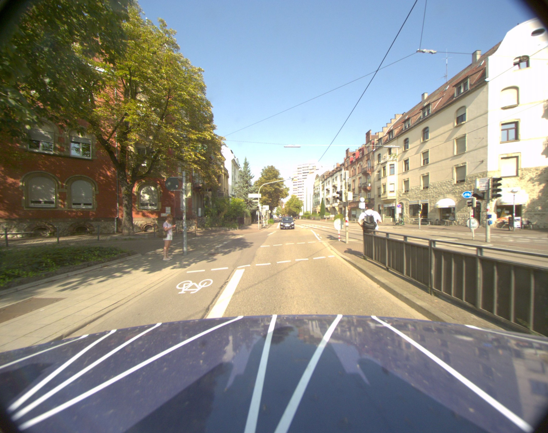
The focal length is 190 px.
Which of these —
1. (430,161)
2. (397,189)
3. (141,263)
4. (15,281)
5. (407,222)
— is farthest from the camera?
(397,189)

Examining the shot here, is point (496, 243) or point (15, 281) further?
point (496, 243)

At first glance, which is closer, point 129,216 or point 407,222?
point 129,216

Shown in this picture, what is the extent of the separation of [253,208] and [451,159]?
94.1 ft

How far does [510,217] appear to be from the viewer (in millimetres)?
19439

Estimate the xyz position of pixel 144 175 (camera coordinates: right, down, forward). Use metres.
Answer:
(-11.93, -3.97, 17.60)

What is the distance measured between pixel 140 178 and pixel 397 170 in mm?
37222

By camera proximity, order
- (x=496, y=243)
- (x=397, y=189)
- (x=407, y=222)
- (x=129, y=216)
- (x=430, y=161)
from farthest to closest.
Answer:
(x=397, y=189)
(x=407, y=222)
(x=430, y=161)
(x=129, y=216)
(x=496, y=243)

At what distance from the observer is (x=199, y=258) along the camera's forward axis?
8165 millimetres

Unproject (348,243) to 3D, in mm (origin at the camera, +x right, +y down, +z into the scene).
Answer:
(4229, 1404, 11142)

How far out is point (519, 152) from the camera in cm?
1880

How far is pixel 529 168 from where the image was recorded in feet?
60.8

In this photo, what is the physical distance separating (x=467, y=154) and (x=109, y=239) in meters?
35.3

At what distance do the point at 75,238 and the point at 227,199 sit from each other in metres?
19.1

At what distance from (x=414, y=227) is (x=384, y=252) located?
24.5 metres

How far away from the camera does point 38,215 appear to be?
13842 millimetres

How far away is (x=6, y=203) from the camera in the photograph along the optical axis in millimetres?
12877

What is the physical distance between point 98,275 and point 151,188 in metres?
14.6

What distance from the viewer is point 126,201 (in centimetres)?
1426

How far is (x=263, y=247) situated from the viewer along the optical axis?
10.4m

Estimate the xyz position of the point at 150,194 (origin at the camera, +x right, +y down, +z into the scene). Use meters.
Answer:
(-11.64, -2.29, 17.99)

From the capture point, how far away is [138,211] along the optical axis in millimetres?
17305

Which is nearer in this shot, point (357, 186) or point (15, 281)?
point (15, 281)
